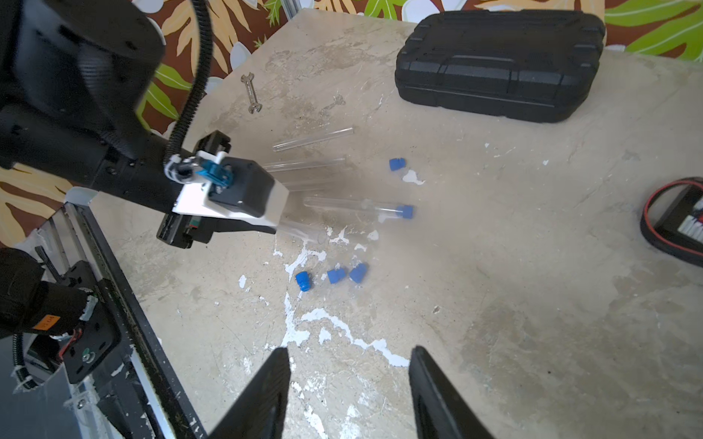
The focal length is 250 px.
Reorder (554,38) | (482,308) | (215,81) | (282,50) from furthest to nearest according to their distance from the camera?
1. (215,81)
2. (282,50)
3. (554,38)
4. (482,308)

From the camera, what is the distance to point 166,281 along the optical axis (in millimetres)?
384

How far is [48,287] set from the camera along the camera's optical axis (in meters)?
0.345

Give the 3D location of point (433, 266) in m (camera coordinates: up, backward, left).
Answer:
(-0.051, -0.297, -0.096)

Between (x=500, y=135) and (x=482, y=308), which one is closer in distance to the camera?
(x=482, y=308)

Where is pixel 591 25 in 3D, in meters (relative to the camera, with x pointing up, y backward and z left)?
(0.225, -0.317, -0.299)

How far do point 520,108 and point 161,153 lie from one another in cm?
41.3

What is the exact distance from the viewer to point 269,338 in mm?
306

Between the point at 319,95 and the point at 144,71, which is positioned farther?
the point at 319,95

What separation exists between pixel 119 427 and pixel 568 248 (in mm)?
548

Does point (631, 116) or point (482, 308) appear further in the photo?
point (631, 116)

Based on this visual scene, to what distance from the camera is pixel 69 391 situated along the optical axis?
332 mm

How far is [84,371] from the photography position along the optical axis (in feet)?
1.102

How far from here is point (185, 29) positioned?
57.2cm

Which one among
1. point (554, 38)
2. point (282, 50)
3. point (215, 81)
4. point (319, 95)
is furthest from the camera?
point (215, 81)

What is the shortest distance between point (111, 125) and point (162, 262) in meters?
0.304

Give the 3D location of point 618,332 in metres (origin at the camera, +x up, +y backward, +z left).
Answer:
(-0.095, -0.232, -0.241)

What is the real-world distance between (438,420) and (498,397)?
8.72 inches

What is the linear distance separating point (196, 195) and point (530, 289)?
0.325 m

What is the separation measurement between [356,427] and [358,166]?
30.4 cm

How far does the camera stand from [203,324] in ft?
1.104

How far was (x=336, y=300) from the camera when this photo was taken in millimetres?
308

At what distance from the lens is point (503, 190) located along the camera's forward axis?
31.9 centimetres
